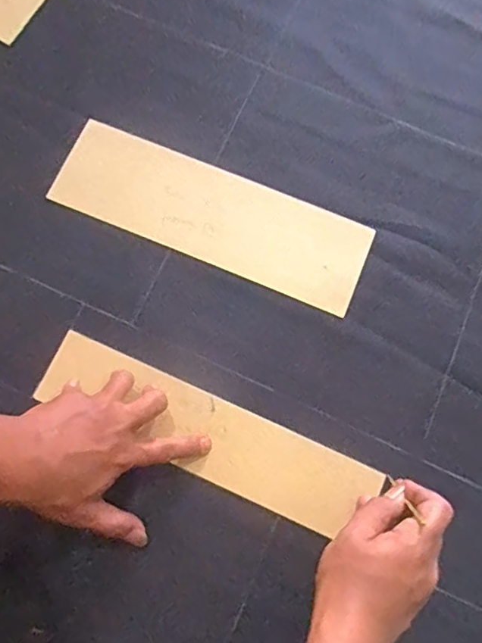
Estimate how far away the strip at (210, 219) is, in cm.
53.9
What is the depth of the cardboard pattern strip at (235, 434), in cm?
48.7
